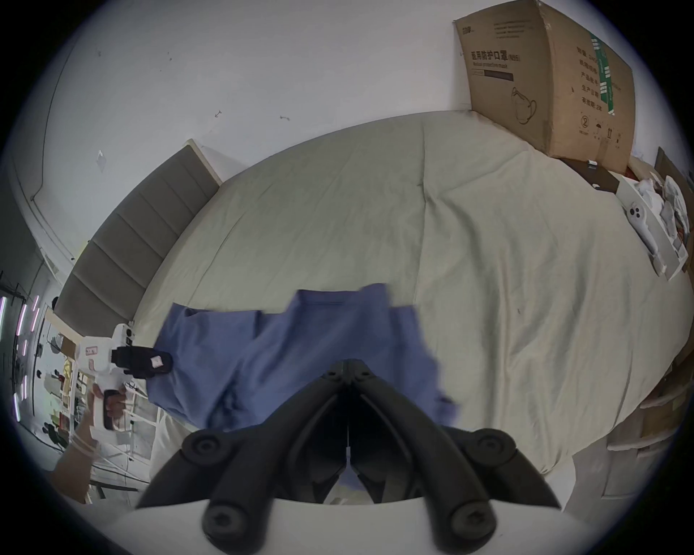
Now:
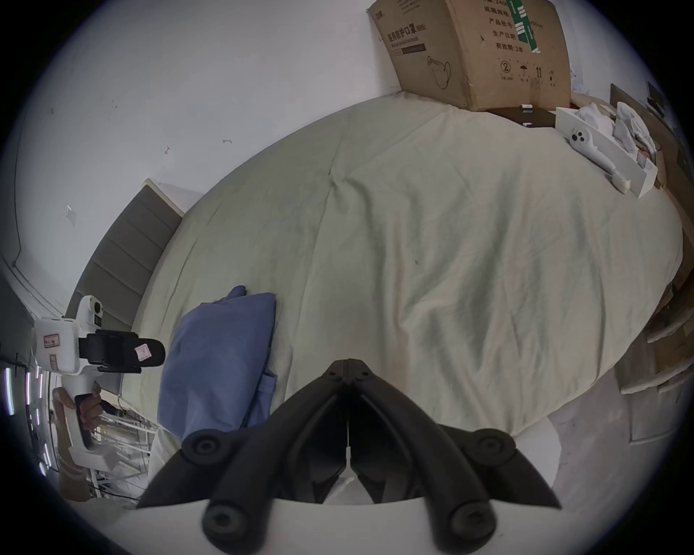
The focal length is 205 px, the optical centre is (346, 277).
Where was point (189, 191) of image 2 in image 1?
[232, 160]
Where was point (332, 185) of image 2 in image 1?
[426, 200]
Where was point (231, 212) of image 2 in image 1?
[290, 195]
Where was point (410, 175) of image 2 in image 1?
[507, 215]
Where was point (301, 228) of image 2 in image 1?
[395, 240]
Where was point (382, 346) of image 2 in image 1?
[489, 388]
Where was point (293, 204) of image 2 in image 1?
[380, 209]
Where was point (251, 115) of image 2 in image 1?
[316, 97]
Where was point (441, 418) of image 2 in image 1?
[521, 450]
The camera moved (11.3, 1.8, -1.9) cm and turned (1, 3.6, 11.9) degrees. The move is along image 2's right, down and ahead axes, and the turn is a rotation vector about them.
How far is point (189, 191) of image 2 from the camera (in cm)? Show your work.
Same point in image 1: (232, 160)
Lens distortion: too large to triangulate
Depth by eye ~ 96.3 cm
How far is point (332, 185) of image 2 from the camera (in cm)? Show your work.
Same point in image 1: (426, 200)
Lens distortion: too large to triangulate
Depth by eye ~ 34.8 cm
